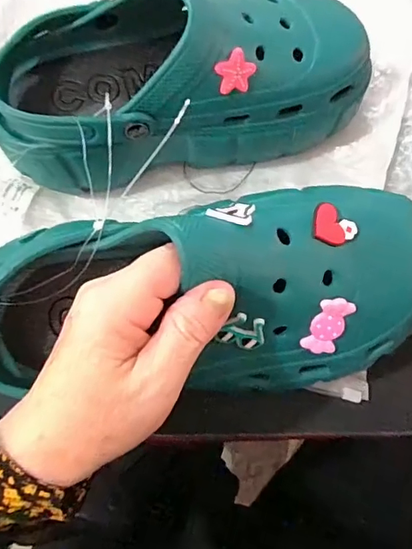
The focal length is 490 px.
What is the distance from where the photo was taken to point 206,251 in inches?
8.40

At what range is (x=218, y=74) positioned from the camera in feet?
0.937

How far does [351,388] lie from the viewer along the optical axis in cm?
32.6

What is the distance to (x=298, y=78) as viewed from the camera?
12.17 inches

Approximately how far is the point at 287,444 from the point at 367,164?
1.337 ft

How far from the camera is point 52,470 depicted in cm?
20.3

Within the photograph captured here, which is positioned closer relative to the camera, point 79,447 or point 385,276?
point 79,447

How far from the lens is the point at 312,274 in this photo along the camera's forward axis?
0.785 ft

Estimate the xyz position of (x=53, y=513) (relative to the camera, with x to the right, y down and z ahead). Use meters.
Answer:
(-0.067, 0.106, 0.222)

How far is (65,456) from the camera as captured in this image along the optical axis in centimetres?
19.9

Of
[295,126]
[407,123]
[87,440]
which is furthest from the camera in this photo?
[407,123]

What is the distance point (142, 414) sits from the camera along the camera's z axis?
0.200 metres

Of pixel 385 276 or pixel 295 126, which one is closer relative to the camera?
pixel 385 276

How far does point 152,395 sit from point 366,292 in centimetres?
12.3

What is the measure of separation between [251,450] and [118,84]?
0.478m

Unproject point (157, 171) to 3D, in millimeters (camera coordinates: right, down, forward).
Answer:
(-36, -78, 371)

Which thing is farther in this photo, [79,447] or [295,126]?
[295,126]

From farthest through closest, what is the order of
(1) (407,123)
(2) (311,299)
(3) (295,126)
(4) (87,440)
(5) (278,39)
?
(1) (407,123), (3) (295,126), (5) (278,39), (2) (311,299), (4) (87,440)

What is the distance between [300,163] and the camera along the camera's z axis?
37.2cm

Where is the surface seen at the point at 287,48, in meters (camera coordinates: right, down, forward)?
(0.052, -0.142, 0.300)

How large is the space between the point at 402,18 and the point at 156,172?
23.5 centimetres

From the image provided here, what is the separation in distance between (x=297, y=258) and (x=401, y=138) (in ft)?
0.633

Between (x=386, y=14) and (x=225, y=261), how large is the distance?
11.63 inches
